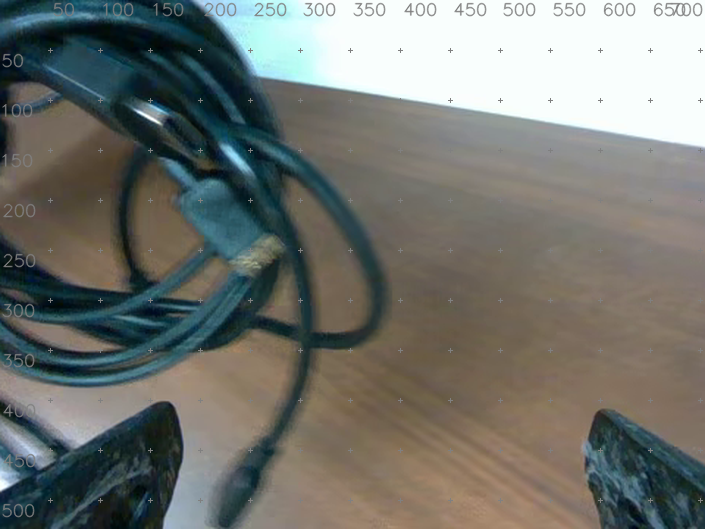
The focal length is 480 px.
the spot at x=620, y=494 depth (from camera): 8.0cm
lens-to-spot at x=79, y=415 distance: 52.0cm
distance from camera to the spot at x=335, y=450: 40.5cm
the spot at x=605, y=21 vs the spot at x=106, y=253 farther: the spot at x=106, y=253
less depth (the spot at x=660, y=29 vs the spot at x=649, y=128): the spot at x=660, y=29
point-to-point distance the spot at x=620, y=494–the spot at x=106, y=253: 73.2cm
